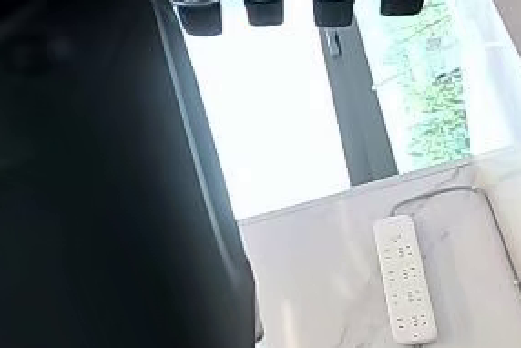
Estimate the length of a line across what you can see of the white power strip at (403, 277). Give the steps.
Physical size ≈ 22.1 cm
Opposite edges: (391, 216), (417, 344)
Apparent size = √((417 − 391)² + (344 − 216)²) = 131 px
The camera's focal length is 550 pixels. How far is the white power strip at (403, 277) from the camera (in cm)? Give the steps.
Distance = focal length × physical size / apparent size = 550 × 22.1 / 131 = 92.8 cm
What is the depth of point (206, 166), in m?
0.067
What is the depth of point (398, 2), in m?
0.142
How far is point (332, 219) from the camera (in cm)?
106.0
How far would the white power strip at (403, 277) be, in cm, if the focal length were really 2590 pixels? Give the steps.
Distance = focal length × physical size / apparent size = 2590 × 22.1 / 131 = 436.9 cm
